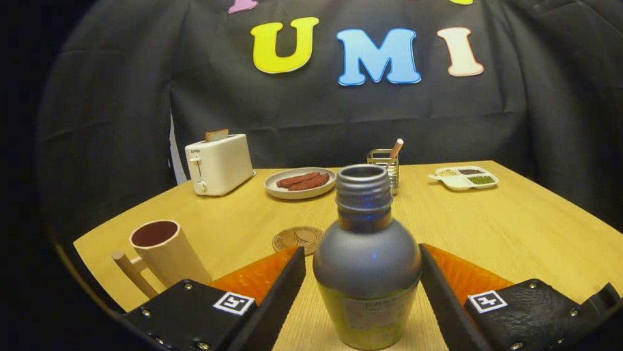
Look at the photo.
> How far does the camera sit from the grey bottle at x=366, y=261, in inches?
3.7 inches
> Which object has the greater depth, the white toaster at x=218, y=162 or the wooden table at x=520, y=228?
The white toaster
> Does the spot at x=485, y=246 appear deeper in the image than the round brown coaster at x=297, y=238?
No
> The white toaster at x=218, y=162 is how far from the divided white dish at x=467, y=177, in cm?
66.7 centimeters
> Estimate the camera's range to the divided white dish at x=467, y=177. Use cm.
45.6 centimeters
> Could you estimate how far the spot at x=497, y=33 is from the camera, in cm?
50.8 centimeters
